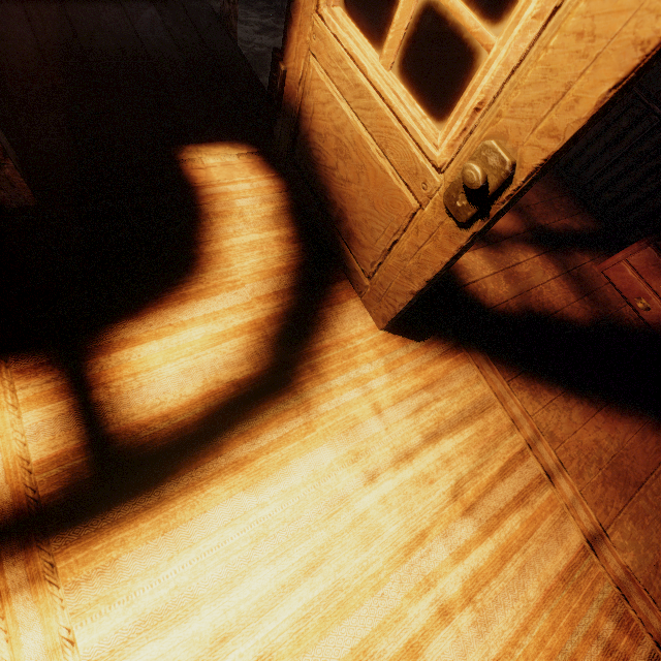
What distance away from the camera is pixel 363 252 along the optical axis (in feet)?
6.31

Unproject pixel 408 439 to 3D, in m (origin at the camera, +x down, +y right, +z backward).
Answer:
(0.59, 0.43, -1.80)

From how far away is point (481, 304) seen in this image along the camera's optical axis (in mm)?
2461

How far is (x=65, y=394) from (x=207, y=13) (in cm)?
358

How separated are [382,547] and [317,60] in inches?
95.7

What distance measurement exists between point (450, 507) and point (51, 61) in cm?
380

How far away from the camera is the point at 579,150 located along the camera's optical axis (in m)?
3.45

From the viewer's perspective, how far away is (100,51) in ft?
8.00

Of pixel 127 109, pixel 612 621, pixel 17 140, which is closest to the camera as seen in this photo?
pixel 612 621

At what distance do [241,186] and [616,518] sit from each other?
317 cm

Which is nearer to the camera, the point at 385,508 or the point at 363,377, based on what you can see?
the point at 385,508

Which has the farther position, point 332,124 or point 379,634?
point 332,124

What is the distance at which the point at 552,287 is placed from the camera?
2.78m

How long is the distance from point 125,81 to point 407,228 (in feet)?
7.89

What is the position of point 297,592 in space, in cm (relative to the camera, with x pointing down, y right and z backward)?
(109, -14, -138)

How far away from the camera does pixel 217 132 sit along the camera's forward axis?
2424 millimetres

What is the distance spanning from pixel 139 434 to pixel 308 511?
32.8 inches

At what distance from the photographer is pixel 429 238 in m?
1.47

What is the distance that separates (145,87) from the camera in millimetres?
2410

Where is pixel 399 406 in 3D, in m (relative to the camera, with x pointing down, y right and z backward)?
(0.43, 0.39, -1.87)

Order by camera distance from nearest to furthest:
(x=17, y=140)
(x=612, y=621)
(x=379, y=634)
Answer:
(x=379, y=634) < (x=612, y=621) < (x=17, y=140)

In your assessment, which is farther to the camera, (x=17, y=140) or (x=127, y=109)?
(x=127, y=109)

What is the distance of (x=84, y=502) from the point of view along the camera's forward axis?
1314 mm
